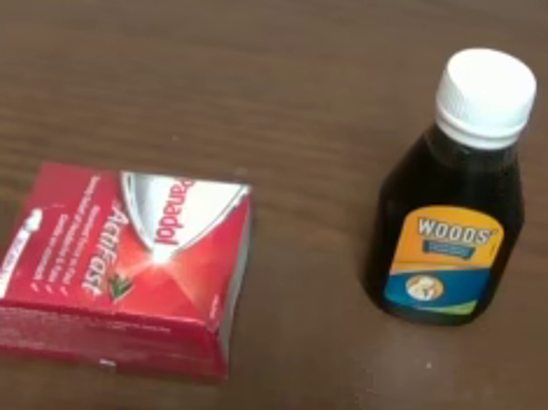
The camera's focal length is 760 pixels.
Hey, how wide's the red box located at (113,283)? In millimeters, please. 83 millimeters
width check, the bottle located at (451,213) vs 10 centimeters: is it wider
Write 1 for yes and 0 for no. 0
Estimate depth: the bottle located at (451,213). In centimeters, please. 26.2 centimeters
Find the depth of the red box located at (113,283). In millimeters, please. 262 millimeters
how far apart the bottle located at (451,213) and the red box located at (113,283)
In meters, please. 0.119 meters
